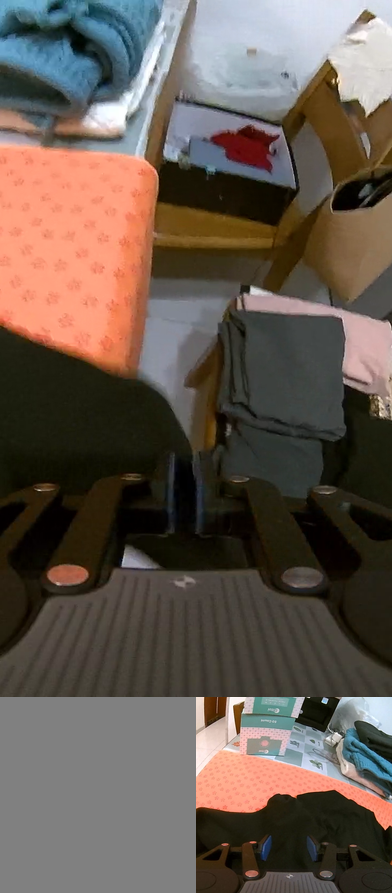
Question: What's the distance from my viewpoint to the spot at pixel (x=246, y=759)? Answer in a sentence.
Answer: From the lens, the spot at pixel (x=246, y=759) is about 15.0 inches away.

Question: The orange flowered mat seen at (x=251, y=784) vs the black sweater seen at (x=291, y=824), which is nearer the lens? Answer in a sentence.
Answer: Between the orange flowered mat seen at (x=251, y=784) and the black sweater seen at (x=291, y=824), the lens is nearest to the black sweater.

Question: In this picture, how far from the camera is the spot at pixel (x=272, y=715)? Answer in a sentence.
Answer: The camera depth at the spot at pixel (x=272, y=715) is 12.4 inches.

Question: State how much farther from the camera the spot at pixel (x=218, y=749) is than the spot at pixel (x=270, y=702). Answer in a sentence.
Answer: Along the optical axis, the spot at pixel (x=218, y=749) is offset behind the spot at pixel (x=270, y=702) by 50.9 inches.

Question: Would the spot at pixel (x=283, y=787) be farther from the viewpoint than the spot at pixel (x=275, y=830)? (yes/no)
Answer: Yes

Question: Along the viewing direction, how far away is the spot at pixel (x=273, y=791)? Answer in a sentence.
Answer: In camera coordinates, the spot at pixel (x=273, y=791) has a depth of 12.9 inches.

